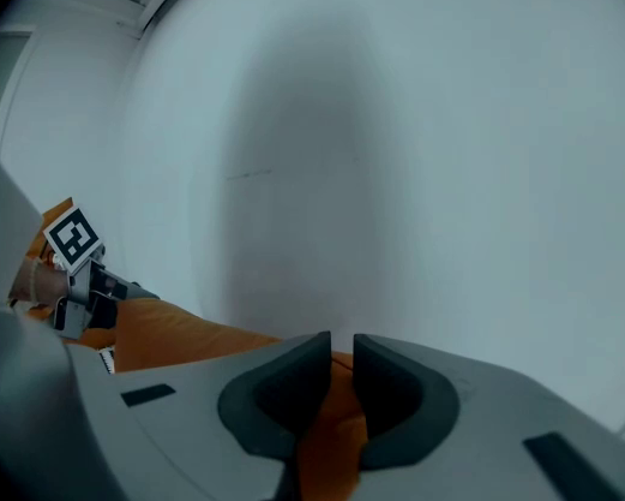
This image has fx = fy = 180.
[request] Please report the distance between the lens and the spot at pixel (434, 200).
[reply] 15.6cm
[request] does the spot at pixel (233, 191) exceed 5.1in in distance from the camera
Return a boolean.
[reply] true
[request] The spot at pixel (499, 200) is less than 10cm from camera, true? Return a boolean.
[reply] false
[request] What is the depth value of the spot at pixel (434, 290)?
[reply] 17.0cm
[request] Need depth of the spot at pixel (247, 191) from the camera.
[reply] 26.7cm
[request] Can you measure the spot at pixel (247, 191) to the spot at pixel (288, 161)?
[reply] 8.3cm
